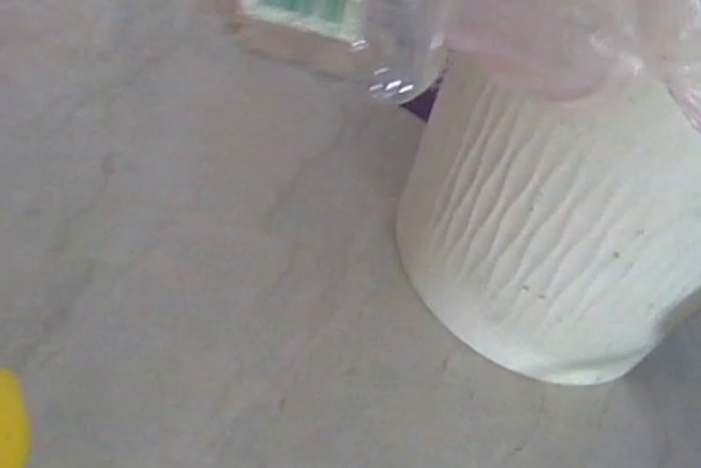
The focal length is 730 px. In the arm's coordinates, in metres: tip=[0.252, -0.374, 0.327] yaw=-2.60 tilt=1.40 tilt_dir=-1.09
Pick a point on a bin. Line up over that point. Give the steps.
Bin: at (579, 241)
Where the gripper would land: below the image
Offset right in the image ≈ 0.162 m
Offset up in the image ≈ 0.229 m
Image right, in the arm's axes = (cos(yaw), sin(yaw)) = (cos(-2.60), sin(-2.60)) = (-0.857, -0.516)
Image up, in the arm's axes = (-sin(yaw), cos(yaw)) = (0.516, -0.857)
Move = offset right × image right + offset up × image up = 0.162 × (-0.857, -0.516) + 0.229 × (0.516, -0.857) = (-0.021, -0.280) m
Target = tip + move = (0.252, -0.374) + (-0.021, -0.280) = (0.231, -0.654) m
Distance to move = √((-0.021)² + (-0.280)²) = 0.281 m
Lined up already (within 0.02 m)? 0.281 ≥ 0.02, so no
